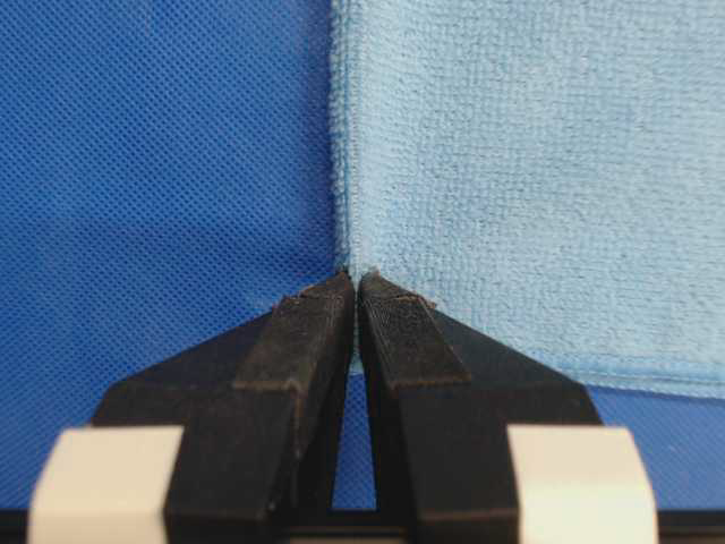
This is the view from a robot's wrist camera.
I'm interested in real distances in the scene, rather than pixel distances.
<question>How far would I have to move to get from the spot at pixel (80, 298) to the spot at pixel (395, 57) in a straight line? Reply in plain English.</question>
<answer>~8.6 centimeters</answer>
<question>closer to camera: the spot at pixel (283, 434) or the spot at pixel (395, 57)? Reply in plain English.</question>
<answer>The spot at pixel (283, 434) is in front.</answer>
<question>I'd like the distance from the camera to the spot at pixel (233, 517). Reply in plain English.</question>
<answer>I'd estimate 6.7 centimeters.</answer>
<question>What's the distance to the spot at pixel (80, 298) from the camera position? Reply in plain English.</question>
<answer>The spot at pixel (80, 298) sits about 15.9 centimeters away.</answer>
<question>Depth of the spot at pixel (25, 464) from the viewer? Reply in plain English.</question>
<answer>About 16.5 centimeters.</answer>
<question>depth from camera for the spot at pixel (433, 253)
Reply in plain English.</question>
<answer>Close to 15.4 centimeters.</answer>
